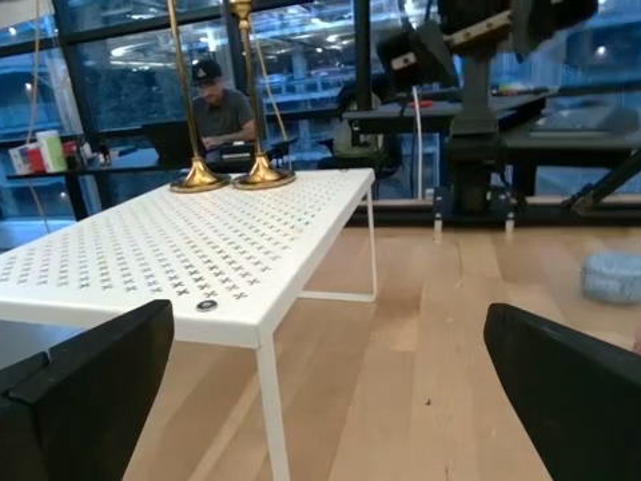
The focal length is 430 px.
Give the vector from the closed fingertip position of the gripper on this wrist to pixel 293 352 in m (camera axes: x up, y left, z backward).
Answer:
(-0.091, 0.030, -0.320)

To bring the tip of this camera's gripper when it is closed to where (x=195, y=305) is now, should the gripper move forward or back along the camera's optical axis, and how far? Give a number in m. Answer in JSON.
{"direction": "forward", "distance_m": 0.090}

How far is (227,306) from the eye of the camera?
7.75 inches

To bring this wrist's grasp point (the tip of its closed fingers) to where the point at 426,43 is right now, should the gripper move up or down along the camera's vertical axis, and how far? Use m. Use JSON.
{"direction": "up", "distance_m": 0.208}

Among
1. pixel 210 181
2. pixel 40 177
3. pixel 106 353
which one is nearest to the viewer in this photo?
pixel 106 353

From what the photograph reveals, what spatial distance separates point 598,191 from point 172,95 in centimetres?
323.0

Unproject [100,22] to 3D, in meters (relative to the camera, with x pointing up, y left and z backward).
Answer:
(1.666, 1.677, -3.164)

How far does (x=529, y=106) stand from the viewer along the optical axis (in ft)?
4.430

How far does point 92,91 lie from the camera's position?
131.67 inches

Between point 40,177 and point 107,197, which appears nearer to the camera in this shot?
point 40,177

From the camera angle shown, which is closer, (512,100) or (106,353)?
(106,353)

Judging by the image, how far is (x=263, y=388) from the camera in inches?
7.56

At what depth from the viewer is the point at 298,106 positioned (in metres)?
3.220

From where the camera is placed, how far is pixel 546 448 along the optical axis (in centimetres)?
8.8

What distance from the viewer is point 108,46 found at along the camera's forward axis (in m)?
3.213

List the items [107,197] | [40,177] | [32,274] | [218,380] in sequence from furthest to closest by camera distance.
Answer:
[107,197], [40,177], [218,380], [32,274]

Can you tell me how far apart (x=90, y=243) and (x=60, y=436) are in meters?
0.274

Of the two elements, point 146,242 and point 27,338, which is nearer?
point 146,242

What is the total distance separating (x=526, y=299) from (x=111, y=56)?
363.6 cm

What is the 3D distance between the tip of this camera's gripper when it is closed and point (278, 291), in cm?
10.1

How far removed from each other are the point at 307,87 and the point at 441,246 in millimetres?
2773

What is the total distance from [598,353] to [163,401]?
36.3 centimetres

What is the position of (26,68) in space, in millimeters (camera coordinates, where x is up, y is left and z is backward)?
(1389, 2381, -3300)

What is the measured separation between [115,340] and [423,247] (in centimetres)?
61.9

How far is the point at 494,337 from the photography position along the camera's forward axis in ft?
0.348

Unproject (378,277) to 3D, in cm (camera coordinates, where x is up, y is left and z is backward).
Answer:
(-4.9, -7.5, -57.9)

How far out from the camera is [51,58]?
10.703 feet
